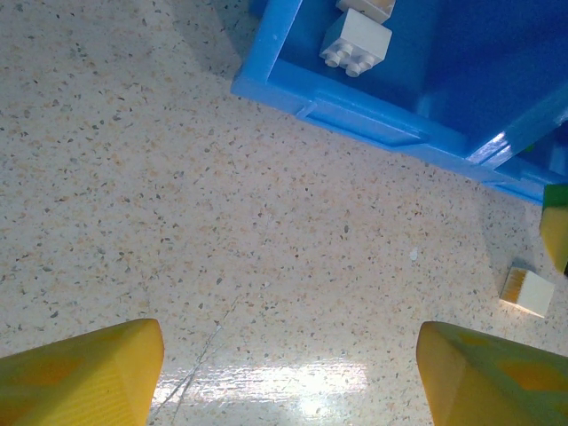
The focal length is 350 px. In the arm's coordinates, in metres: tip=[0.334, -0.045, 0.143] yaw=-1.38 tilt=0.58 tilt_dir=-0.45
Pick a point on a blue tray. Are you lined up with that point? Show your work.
Blue tray: at (466, 95)
Spot straight below the gripper: (213, 263)
Error right in the image ≈ 0.159 m
Error up in the image ≈ 0.109 m
Image right, in the arm's axes = (cos(yaw), sin(yaw)) = (cos(-1.38), sin(-1.38)) = (0.190, -0.982)
Image up, in the arm's axes = (-sin(yaw), cos(yaw)) = (0.982, 0.190)
Move = error right · image right + error up · image up = 0.159 · (0.190, -0.982) + 0.109 · (0.982, 0.190) = (0.137, -0.135) m
Goal = tip + move = (0.334, -0.045) + (0.137, -0.135) = (0.471, -0.180) m
Distance to move = √(0.137² + (-0.135)²) = 0.192 m
Lined up (within 0.02 m)? 0.192 ≥ 0.02, so no
